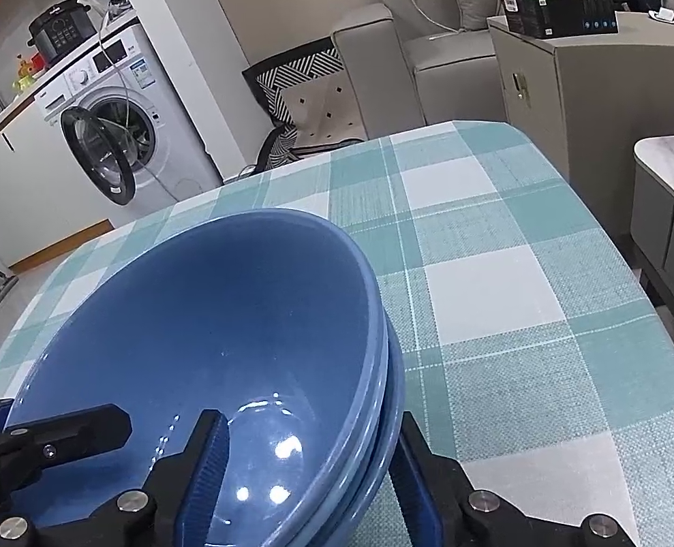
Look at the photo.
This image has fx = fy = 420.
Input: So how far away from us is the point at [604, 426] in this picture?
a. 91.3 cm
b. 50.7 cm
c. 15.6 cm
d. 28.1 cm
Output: c.
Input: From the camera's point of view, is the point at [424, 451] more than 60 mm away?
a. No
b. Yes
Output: b.
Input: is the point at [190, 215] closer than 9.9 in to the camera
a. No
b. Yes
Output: a.
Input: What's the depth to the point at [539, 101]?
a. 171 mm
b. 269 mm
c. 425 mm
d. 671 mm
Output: d.
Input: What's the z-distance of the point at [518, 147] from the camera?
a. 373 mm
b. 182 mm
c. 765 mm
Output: a.
